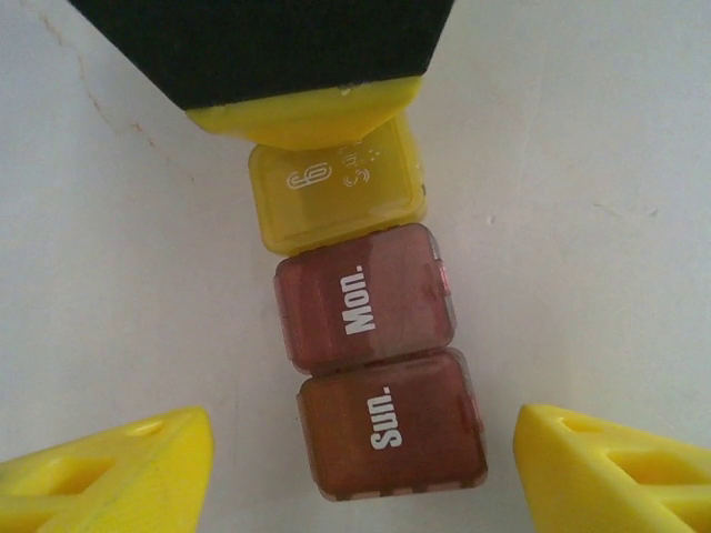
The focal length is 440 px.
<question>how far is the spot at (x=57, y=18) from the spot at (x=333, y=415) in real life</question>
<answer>18.0 cm</answer>
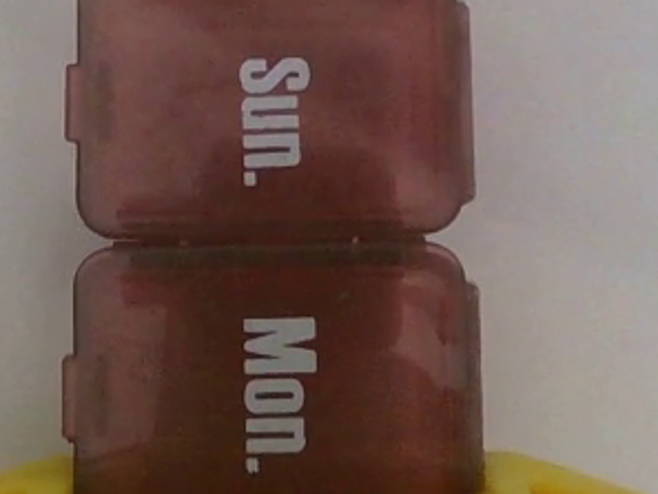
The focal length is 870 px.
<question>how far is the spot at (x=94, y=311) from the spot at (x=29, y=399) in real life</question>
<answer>2.8 cm</answer>
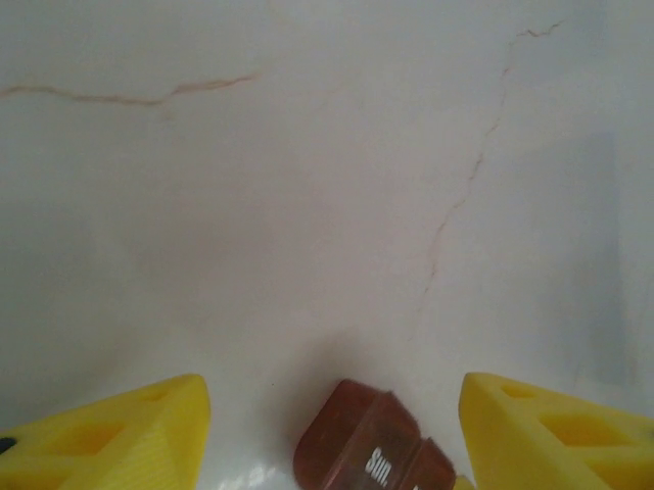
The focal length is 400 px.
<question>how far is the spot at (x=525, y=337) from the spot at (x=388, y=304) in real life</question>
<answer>11.2 cm</answer>
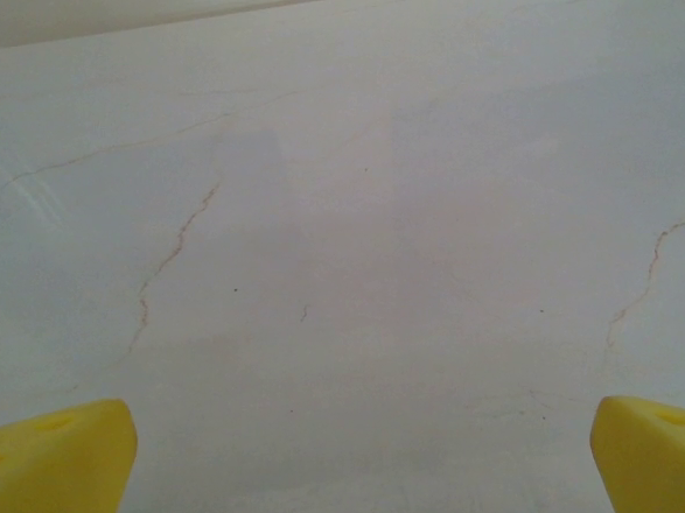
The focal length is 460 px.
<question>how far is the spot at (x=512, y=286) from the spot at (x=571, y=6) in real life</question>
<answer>26.0 cm</answer>
